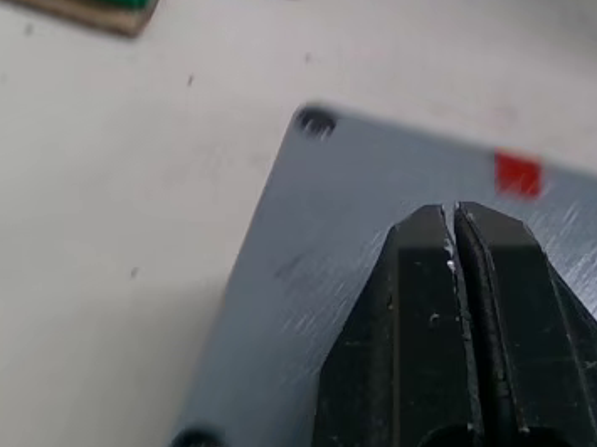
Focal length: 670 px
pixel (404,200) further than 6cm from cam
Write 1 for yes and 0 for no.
1
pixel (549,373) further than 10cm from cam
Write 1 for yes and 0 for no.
0
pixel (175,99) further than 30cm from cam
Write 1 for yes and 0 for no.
0
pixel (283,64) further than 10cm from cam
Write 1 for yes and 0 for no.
1
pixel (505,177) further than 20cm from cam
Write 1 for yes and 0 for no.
0
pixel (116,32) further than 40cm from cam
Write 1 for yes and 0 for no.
0
